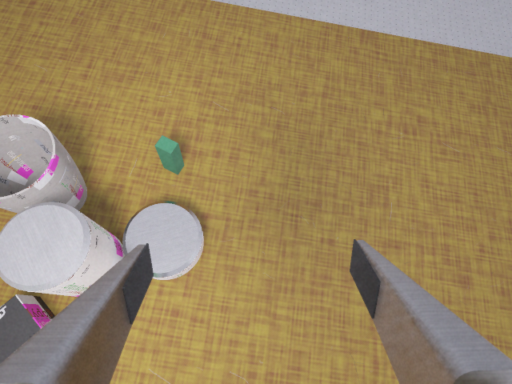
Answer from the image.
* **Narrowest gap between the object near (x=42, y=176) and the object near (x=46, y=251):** 1.5 cm
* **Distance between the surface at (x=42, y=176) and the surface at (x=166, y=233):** 12.6 cm
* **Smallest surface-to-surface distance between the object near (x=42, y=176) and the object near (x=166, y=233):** 6.3 cm
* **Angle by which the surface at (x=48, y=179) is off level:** 89 deg
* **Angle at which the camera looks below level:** 68 deg
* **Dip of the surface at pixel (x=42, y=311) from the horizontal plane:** 90 deg
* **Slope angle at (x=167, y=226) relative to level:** 0 deg
